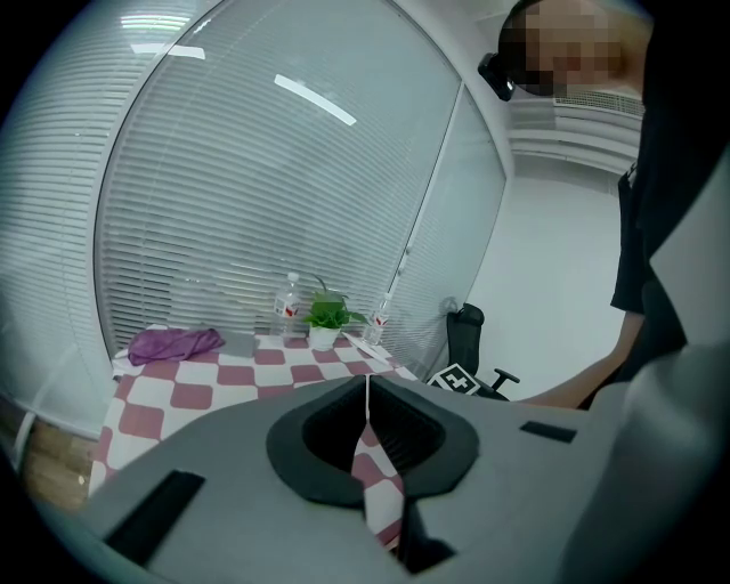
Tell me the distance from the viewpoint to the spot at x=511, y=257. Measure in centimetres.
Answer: 130.1
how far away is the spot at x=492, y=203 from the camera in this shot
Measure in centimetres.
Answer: 123.9
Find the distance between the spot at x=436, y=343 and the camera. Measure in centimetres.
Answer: 153.5
